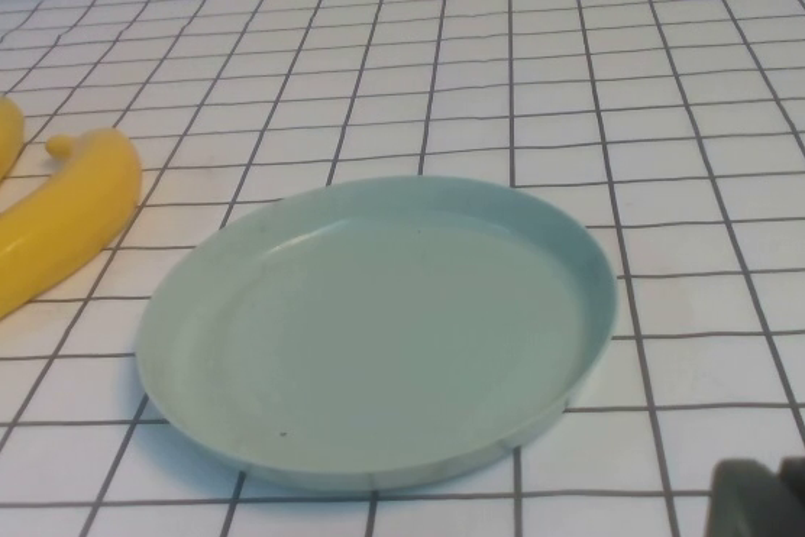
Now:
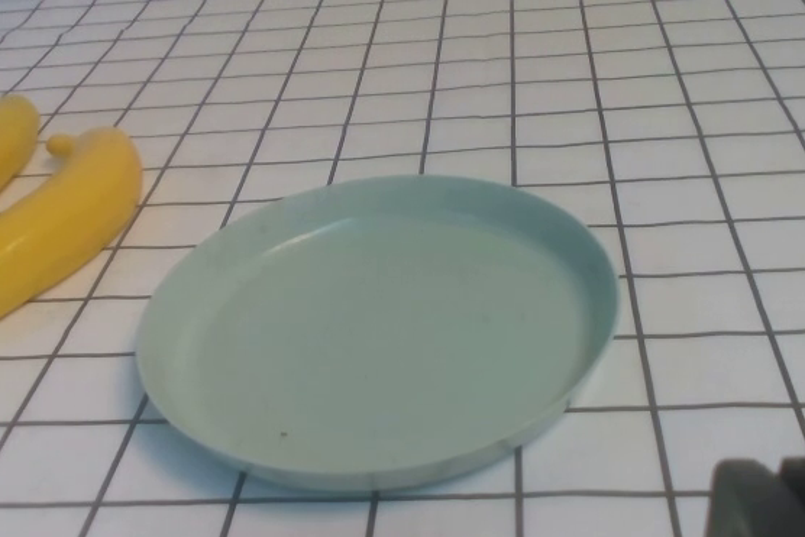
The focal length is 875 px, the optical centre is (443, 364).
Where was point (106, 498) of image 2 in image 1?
[107, 498]
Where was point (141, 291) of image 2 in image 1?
[140, 292]
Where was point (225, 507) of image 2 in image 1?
[225, 507]
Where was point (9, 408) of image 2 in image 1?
[9, 409]
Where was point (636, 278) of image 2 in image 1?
[634, 279]
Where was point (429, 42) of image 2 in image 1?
[427, 43]
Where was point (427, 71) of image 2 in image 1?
[426, 72]
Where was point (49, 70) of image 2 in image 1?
[48, 70]
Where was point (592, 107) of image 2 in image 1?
[590, 108]
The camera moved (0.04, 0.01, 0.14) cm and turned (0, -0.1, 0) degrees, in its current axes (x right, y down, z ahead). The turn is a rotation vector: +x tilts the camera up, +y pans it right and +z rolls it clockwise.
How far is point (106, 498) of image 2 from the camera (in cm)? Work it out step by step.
In image 1: (107, 498)
Lens distortion: small
Without the rotation = (107, 498) rotated by (0, 0.1, 0) degrees = (109, 498)
Shift in x = 109 - 106 = 3 px, too small to triangulate
Depth ≈ 31.2 cm
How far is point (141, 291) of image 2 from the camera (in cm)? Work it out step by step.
In image 1: (140, 292)
Lens distortion: small
Without the rotation = (140, 292) rotated by (0, 0.1, 0) degrees = (142, 292)
Shift in x = 142 - 141 = 1 px, too small to triangulate
Depth ≈ 40.5 cm
